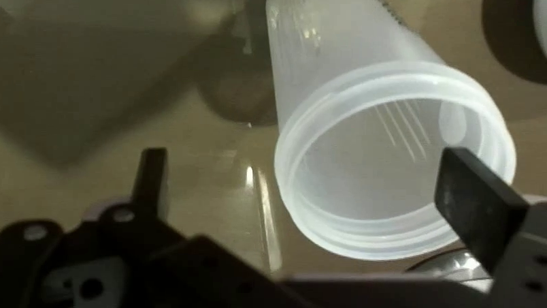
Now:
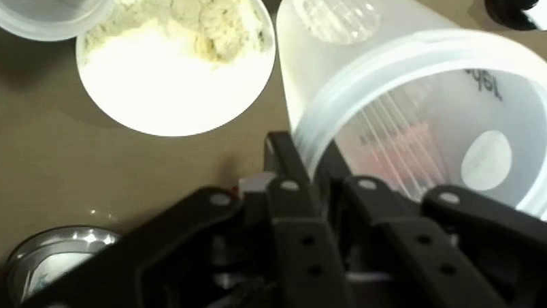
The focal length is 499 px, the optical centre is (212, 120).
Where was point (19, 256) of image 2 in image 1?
hidden
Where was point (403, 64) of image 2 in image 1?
moved
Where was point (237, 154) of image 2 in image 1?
out of view
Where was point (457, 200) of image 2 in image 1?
on the gripper
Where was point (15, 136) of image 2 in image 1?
hidden
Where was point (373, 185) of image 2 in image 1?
on the gripper
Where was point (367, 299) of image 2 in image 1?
on the gripper
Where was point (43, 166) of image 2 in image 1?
hidden
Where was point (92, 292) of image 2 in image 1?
on the gripper
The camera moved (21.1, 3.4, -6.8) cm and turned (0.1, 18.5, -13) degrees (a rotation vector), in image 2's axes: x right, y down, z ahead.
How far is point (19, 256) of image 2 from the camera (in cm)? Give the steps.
In image 1: hidden, so can't triangulate
Estimated depth ≈ 60.7 cm
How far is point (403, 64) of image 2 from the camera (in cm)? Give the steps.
In image 1: it moved, so can't triangulate
Estimated depth ≈ 14.3 cm
